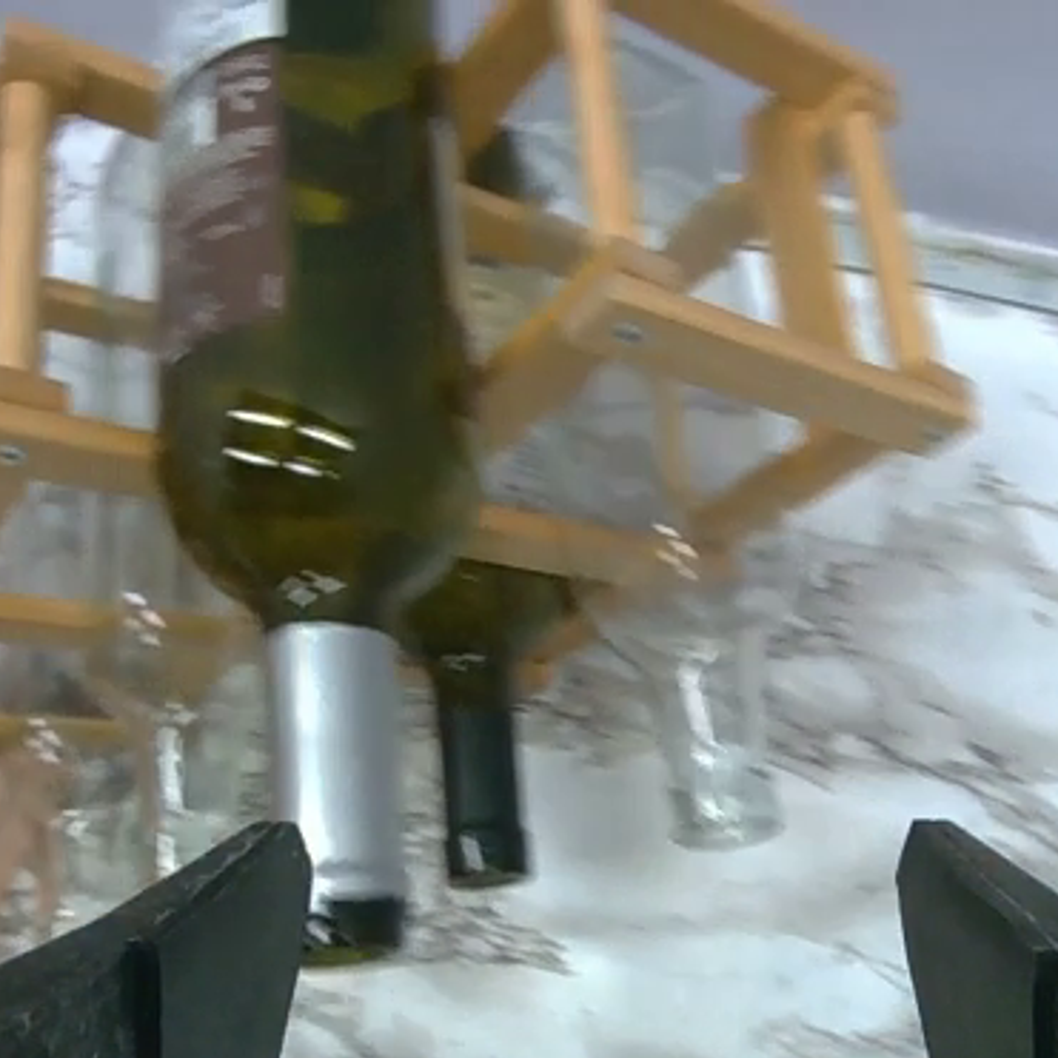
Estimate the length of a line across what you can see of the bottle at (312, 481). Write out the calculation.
True span: about 6.9 cm
Opposite edges: (161, 481), (474, 481)
Span in the image = 474 - 161 = 313 px
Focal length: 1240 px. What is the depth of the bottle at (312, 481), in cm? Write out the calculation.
Distance = focal length * true span / span in the image = 1240 * 6.9 / 313 = 27.3 cm
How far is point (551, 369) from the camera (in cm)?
30.2
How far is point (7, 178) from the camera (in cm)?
31.7
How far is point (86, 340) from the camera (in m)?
0.462
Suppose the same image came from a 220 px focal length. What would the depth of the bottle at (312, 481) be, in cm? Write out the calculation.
Distance = focal length * true span / span in the image = 220 * 6.9 / 313 = 4.8 cm
